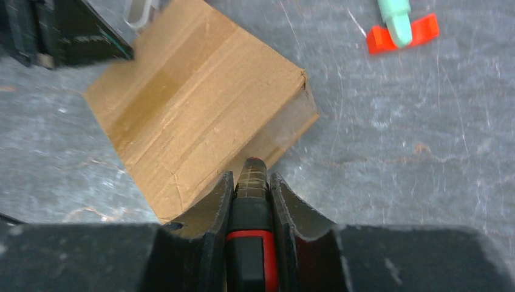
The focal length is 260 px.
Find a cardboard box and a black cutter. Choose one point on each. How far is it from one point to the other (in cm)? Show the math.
Cardboard box: pixel (199, 106), depth ≈ 22.5 cm
Black cutter: pixel (251, 241), depth ≈ 9.7 cm
Gap across the image ≈ 8.3 cm
Depth gap = 22.5 - 9.7 = 12.8 cm
Total distance = √(gap across the image² + depth gap²) = √(8.3² + 12.8²) = 15.3 cm
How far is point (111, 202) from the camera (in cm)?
34.9
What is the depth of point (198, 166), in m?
0.210
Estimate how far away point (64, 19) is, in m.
0.214
